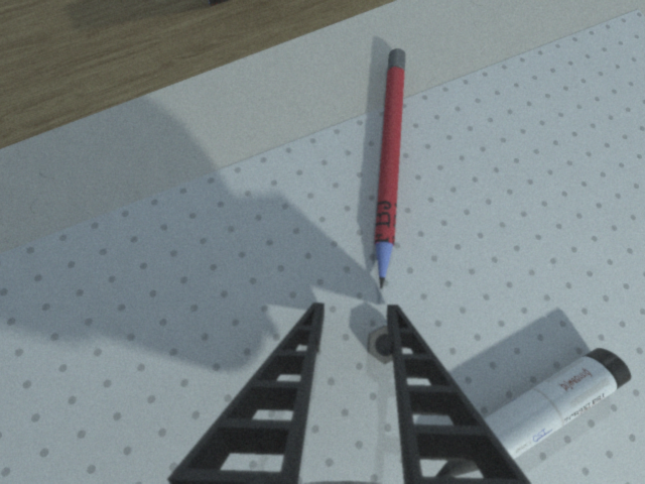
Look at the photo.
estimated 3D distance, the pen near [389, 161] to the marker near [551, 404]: 11.6 cm.
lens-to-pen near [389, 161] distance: 13.5 cm.
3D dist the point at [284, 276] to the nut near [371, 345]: 4.7 cm.
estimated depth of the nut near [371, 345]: 11.9 cm.
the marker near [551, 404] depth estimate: 10.4 cm.
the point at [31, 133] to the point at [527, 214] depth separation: 95.8 cm.
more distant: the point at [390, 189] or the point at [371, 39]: The point at [371, 39].
